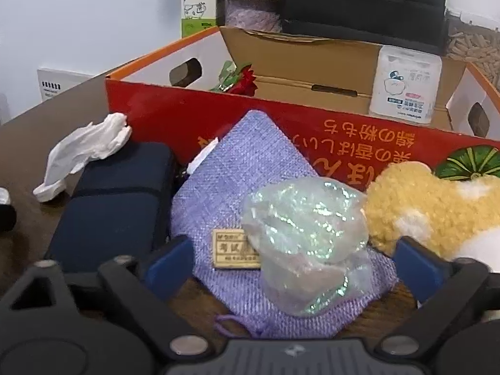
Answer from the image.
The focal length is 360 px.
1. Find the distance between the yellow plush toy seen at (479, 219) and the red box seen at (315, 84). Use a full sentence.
The 3D distance between the yellow plush toy seen at (479, 219) and the red box seen at (315, 84) comes to 0.327 m.
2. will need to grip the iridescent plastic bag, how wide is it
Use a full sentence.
To fit around the iridescent plastic bag, the fingers should spread 0.050 m.
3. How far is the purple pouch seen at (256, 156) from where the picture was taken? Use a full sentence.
The depth of the purple pouch seen at (256, 156) is 0.225 m.
